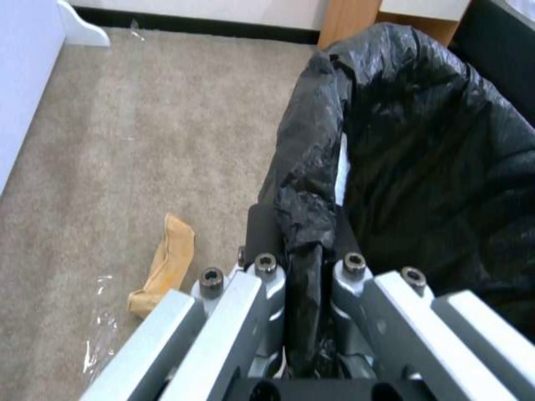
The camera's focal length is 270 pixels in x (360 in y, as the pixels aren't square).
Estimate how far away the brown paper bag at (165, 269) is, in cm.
60.0
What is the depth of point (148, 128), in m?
0.817
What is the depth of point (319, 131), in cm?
12.1
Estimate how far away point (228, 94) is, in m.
0.980
